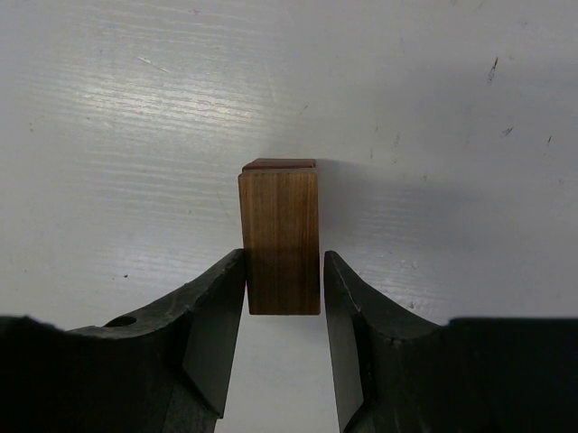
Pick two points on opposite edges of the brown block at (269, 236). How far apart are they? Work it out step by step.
Actual size ≈ 3.0 cm
Endpoints: (243, 237), (318, 236)
Size in the image = √((318 - 243)² + (237 - 236)²) = 75 px
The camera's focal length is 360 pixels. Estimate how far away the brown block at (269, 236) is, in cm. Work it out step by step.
Distance from the camera = focal length · actual size / size in the image = 360 · 3.0 / 75 = 14.4 cm
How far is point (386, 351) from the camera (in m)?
0.044
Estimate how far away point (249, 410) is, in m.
0.214
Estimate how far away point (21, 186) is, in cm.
18.5
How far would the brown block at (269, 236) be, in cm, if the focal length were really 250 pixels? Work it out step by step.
Distance from the camera = focal length · actual size / size in the image = 250 · 3.0 / 75 = 10.0 cm
